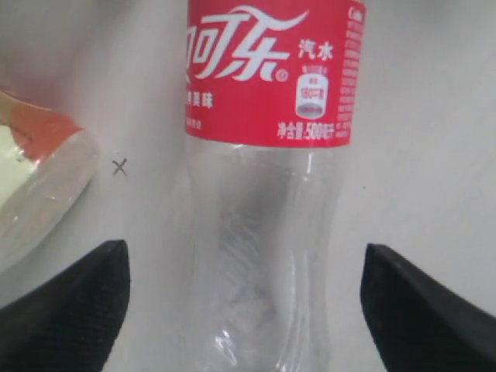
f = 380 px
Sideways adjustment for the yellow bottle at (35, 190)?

Close to 0.074 m to the left.

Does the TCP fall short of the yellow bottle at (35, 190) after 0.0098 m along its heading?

Yes

